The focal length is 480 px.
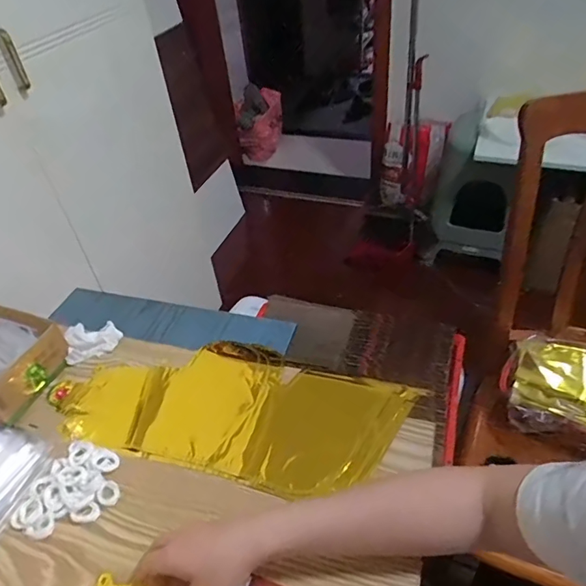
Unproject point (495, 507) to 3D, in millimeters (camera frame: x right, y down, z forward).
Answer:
(171, 182, 403)

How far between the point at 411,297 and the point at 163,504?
4.682 feet

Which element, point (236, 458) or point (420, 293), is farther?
point (420, 293)

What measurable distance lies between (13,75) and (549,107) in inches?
36.60

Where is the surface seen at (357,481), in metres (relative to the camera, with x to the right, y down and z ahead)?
(0.070, 0.203, 0.514)

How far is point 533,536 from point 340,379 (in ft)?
0.999

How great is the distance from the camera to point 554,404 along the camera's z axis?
911 millimetres

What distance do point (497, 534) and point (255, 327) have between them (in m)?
0.425

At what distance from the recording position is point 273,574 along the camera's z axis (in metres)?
0.450

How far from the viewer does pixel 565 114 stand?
805mm

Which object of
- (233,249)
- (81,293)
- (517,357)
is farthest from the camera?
(233,249)

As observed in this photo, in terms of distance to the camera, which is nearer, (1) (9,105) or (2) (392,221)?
(1) (9,105)

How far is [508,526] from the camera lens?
0.403 m

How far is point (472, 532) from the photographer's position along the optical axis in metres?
0.405

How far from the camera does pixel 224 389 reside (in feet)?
2.007

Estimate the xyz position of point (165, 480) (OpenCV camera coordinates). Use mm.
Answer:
(-142, 208, 530)

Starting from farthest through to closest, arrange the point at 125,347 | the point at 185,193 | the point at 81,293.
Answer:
the point at 185,193, the point at 81,293, the point at 125,347

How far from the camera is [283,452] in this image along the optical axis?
1.786 feet

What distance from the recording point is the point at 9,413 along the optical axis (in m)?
0.585

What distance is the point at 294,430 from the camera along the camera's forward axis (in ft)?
1.873

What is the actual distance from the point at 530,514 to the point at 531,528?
0.035 feet

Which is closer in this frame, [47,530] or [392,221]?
[47,530]

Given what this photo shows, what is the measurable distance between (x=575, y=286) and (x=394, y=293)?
78.2 cm
